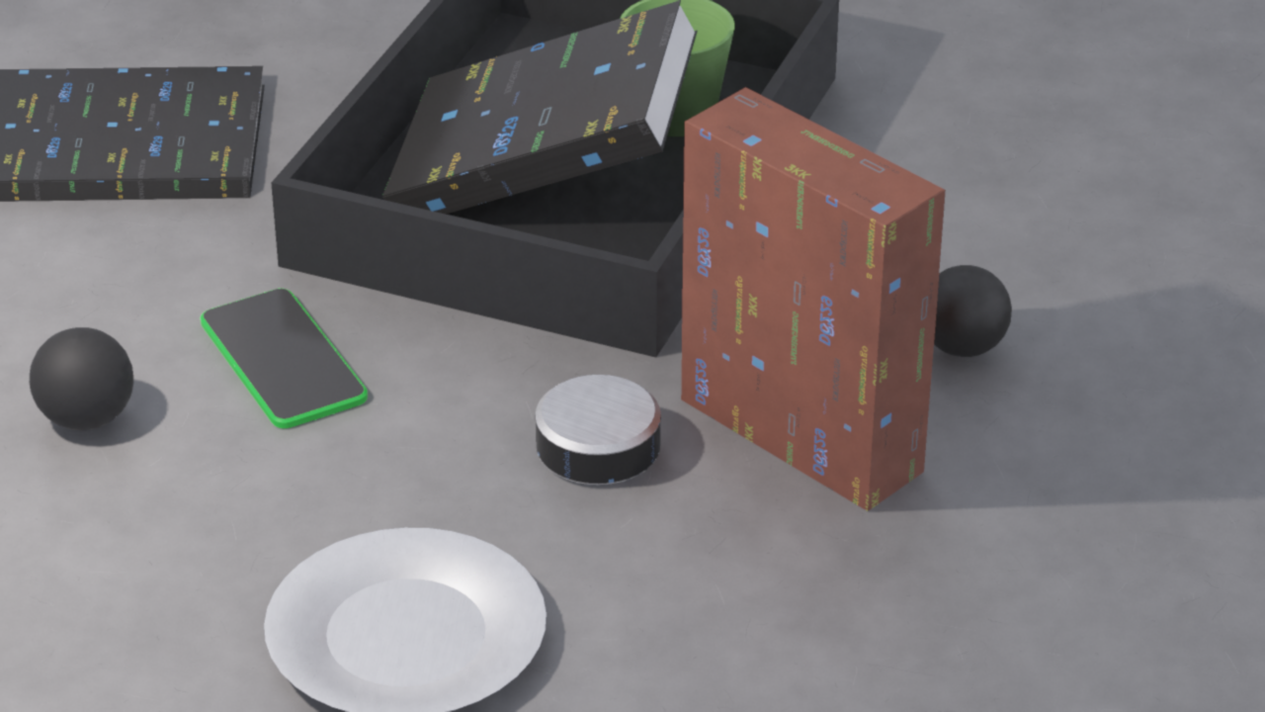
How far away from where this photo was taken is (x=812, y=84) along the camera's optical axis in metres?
2.41

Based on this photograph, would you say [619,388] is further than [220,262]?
No

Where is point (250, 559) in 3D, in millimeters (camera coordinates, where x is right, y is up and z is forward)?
(-250, -133, 2003)

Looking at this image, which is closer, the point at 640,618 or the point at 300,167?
the point at 640,618

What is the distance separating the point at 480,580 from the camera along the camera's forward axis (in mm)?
1972

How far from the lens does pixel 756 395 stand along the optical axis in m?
2.07

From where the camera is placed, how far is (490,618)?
1949 millimetres

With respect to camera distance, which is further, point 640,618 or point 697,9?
point 697,9

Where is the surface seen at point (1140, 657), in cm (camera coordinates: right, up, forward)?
(32.0, -19.0, 193.0)

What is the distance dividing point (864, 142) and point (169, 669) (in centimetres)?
76.4

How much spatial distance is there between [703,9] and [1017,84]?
26.7cm

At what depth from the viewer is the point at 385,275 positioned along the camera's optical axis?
2.23m

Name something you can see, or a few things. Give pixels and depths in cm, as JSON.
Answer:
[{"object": "plate", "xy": [405, 621], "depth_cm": 194.9}, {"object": "phone", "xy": [284, 358], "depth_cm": 216.2}]

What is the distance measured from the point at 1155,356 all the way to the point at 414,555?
22.14 inches

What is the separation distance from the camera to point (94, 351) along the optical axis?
6.795ft

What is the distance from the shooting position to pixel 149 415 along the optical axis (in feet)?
6.96

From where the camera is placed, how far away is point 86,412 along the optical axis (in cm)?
207.2

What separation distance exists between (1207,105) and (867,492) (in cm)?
58.6
